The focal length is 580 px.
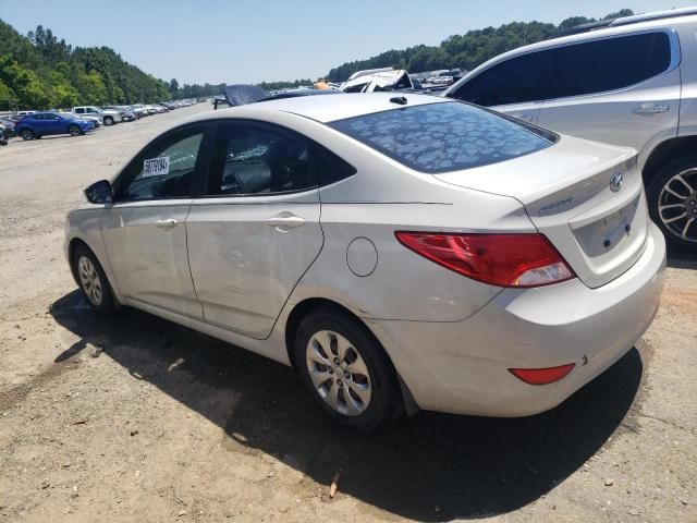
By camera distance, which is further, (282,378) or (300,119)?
(282,378)

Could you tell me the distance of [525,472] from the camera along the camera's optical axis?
2.57 m

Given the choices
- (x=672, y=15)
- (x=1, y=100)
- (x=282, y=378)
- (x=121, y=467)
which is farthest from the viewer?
(x=1, y=100)

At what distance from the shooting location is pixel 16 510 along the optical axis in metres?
2.71

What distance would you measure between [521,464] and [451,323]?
827 mm

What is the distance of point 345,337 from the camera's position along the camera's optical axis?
269 centimetres

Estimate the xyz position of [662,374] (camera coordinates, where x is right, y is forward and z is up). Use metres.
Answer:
(1.74, 3.20, -0.62)

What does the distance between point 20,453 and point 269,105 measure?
2.39m

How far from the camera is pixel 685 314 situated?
3.88m

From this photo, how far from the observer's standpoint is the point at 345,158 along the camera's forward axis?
2.75 metres

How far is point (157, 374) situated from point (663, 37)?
490 cm

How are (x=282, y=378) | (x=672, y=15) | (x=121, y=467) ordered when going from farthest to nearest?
(x=672, y=15)
(x=282, y=378)
(x=121, y=467)

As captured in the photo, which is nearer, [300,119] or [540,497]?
[540,497]

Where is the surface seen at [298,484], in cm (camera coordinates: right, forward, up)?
(-23, 267, -103)

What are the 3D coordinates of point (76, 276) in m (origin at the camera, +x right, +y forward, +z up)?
(-2.36, 5.02, -0.13)

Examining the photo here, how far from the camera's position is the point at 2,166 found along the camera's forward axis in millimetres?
19453

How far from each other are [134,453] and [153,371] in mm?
950

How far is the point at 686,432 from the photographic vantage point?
2709mm

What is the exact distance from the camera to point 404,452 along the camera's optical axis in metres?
2.79

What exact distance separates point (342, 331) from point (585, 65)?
407 centimetres

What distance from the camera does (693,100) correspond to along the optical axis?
181 inches

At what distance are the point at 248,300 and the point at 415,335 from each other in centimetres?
113
